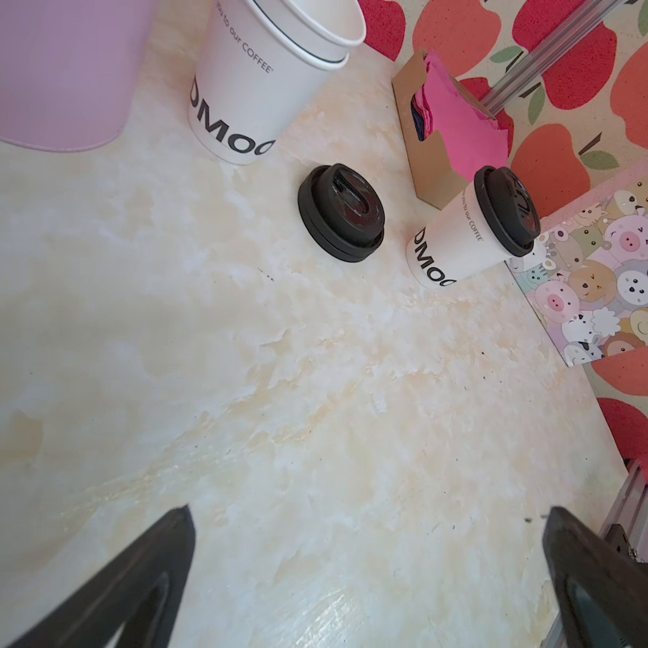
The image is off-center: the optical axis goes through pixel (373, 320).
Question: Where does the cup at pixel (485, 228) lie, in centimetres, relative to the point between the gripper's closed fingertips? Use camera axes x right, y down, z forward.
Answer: [10.9, -12.6, 23.7]

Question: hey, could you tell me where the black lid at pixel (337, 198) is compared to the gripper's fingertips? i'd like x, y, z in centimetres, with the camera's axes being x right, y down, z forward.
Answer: [-2.5, -14.7, 22.5]

